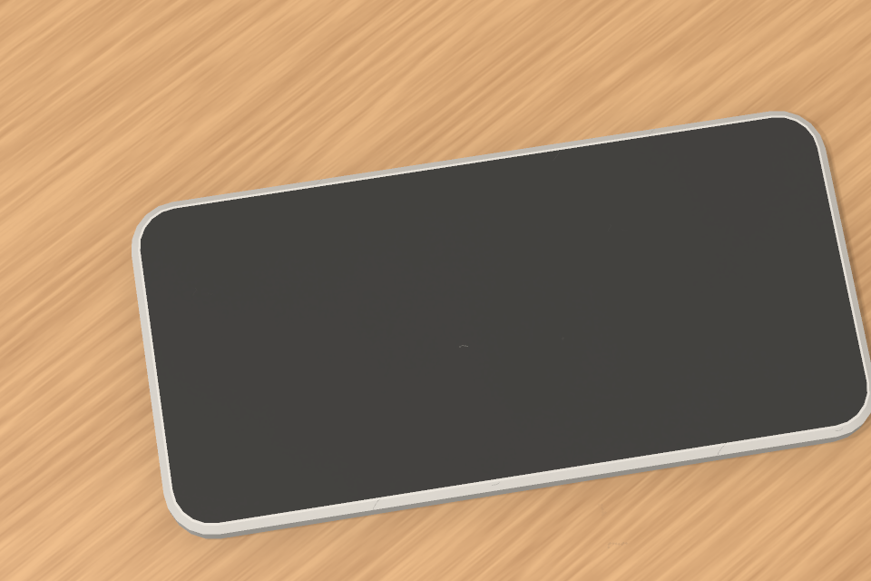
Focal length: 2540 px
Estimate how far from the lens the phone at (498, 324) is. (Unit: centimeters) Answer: About 51.3 cm
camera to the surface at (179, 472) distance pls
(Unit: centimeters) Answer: About 50.5 cm
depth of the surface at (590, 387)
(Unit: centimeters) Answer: About 51.0 cm
